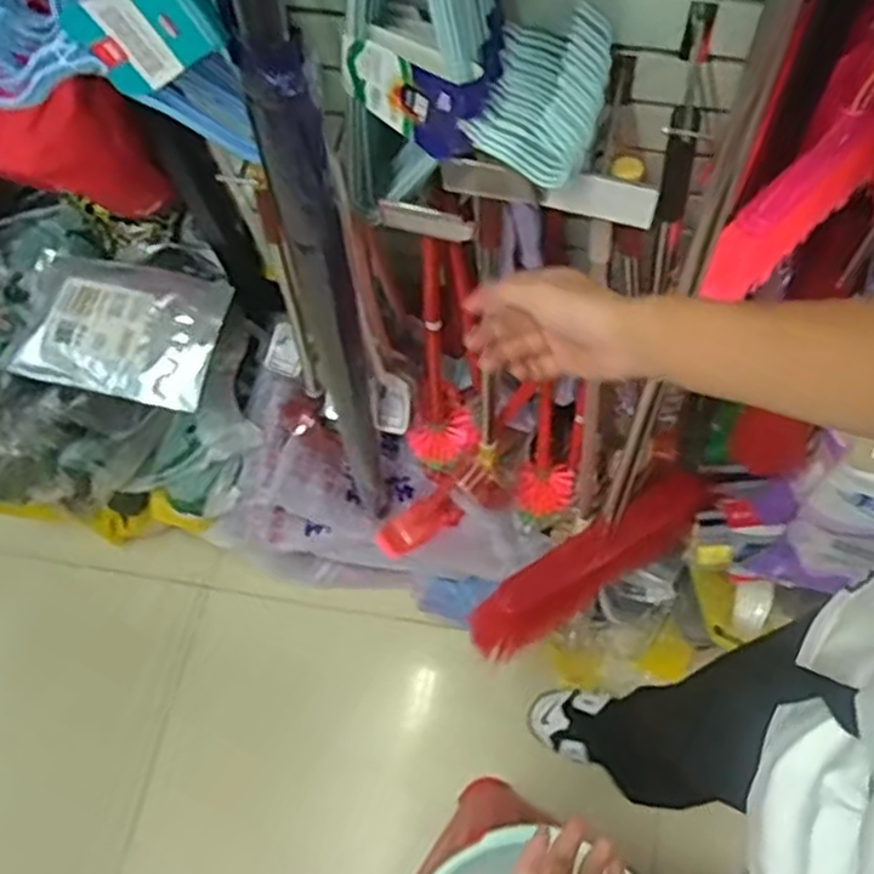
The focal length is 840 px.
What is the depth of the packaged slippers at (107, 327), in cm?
111.1
